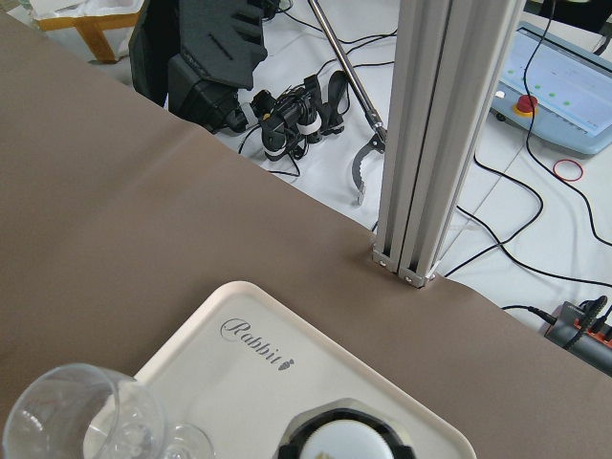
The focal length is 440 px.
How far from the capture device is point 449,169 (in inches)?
13.02

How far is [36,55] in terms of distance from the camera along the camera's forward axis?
31.32 inches

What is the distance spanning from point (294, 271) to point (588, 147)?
1.650 feet

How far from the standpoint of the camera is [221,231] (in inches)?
21.61

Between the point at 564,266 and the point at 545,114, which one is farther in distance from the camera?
the point at 545,114

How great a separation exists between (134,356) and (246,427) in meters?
0.145

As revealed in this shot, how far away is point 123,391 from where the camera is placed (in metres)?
0.256

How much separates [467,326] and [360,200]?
0.281 metres

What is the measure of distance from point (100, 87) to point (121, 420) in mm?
637

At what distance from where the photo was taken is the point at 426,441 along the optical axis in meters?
0.399

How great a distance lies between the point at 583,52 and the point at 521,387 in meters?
0.669

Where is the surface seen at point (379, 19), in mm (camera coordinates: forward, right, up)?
(958, 156, 452)

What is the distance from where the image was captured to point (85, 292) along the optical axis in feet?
1.694

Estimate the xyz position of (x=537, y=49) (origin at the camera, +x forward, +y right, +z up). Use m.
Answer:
(0.808, 0.422, 0.328)

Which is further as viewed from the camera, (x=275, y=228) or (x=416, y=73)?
(x=275, y=228)

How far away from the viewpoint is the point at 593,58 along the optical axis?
0.782m

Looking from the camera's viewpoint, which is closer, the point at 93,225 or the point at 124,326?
the point at 124,326

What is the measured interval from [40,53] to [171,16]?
0.842 ft

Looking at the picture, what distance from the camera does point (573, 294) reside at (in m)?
0.576

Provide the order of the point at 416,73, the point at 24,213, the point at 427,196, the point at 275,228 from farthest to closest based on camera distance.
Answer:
the point at 24,213
the point at 275,228
the point at 427,196
the point at 416,73

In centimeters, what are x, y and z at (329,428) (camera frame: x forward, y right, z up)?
(15.8, 0.8, -7.2)

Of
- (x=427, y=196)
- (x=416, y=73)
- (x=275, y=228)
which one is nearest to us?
(x=416, y=73)

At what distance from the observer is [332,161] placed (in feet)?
2.416
